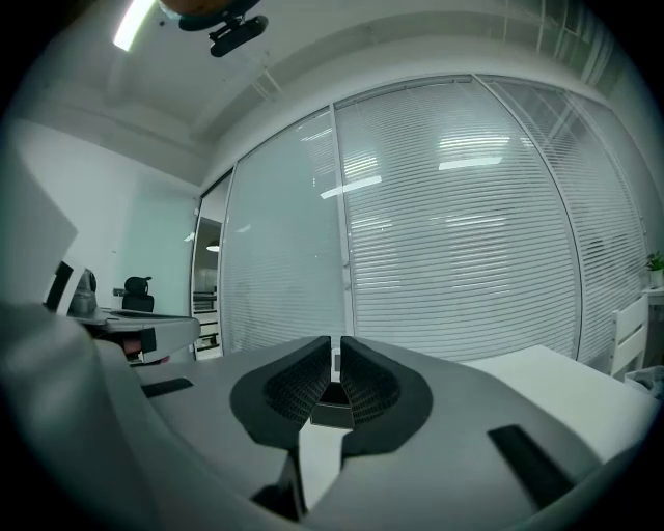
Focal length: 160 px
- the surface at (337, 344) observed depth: 67.0 cm
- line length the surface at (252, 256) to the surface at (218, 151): 205.5 cm
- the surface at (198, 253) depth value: 184.6 cm
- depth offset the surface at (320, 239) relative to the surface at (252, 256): -21.2 cm
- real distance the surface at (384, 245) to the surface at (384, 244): 0.5 cm
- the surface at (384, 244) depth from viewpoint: 64.3 cm
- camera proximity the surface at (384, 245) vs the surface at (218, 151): the surface at (384, 245)
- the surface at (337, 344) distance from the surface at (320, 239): 51.4 cm
